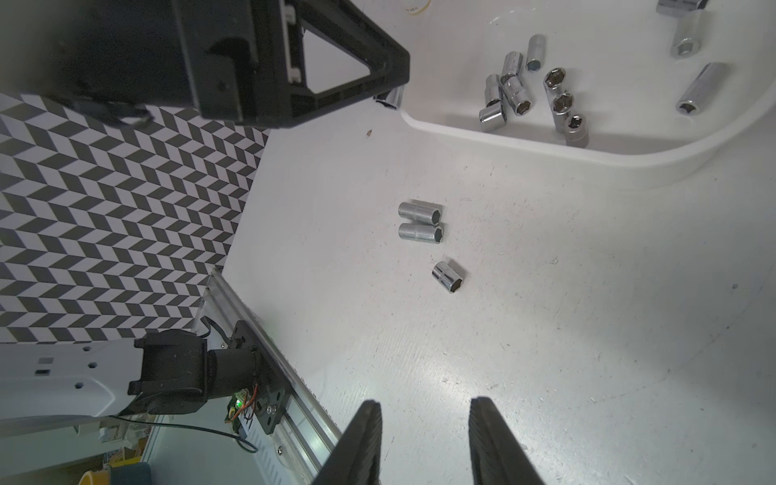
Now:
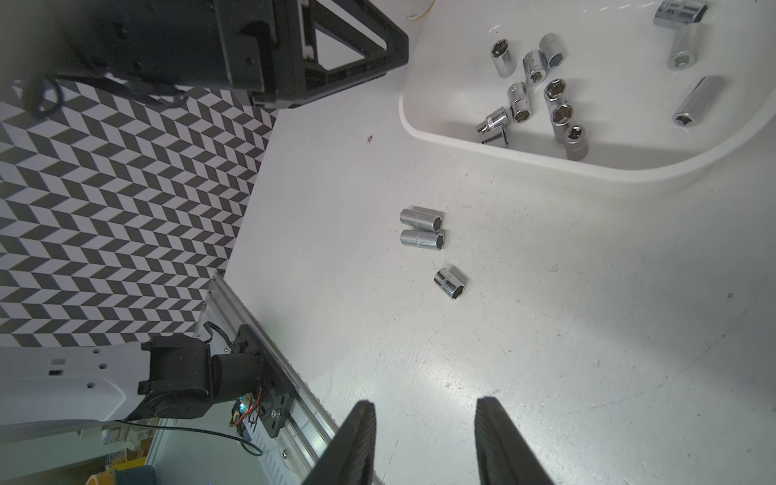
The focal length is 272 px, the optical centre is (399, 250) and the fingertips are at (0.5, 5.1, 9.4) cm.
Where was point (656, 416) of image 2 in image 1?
[657, 411]
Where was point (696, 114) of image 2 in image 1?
[700, 101]
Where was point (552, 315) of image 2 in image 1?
[551, 308]
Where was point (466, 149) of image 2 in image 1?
[465, 137]
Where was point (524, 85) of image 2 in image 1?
[521, 77]
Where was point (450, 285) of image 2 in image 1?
[448, 279]
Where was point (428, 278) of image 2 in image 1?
[426, 272]
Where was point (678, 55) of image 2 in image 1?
[681, 42]
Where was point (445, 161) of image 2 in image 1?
[445, 154]
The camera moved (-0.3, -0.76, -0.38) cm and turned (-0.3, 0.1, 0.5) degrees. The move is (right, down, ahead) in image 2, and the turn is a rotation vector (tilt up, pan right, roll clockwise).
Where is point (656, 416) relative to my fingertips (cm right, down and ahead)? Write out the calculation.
Same point in image 1: (657, 411)
Lens distortion: small
Corrected for the turn = (657, 411) rotated by (0.3, -0.1, -0.5) degrees = (657, 407)
Disparity in y = 407 − 416 = -9 px, too small to triangulate
Depth ≈ 16.2 cm
Right of the camera ≈ 15.4 cm
Down from the camera ≈ 9.3 cm
Offset = (right, down, depth) − fingertips = (15.4, 9.3, 16.2) − (0.5, 5.1, 9.4) = (14.9, 4.2, 6.8) cm
Between the fingers? no
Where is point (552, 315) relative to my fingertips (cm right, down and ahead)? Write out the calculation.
Same point in image 1: (551, 308)
Lens distortion: small, but non-square pixels can throw off triangulation
Depth ≈ 20.2 cm
Right of the camera ≈ 11.3 cm
Down from the camera ≈ 4.5 cm
Offset = (right, down, depth) − fingertips = (11.3, 4.5, 20.2) − (0.5, 5.1, 9.4) = (10.8, -0.6, 10.8) cm
Between the fingers? no
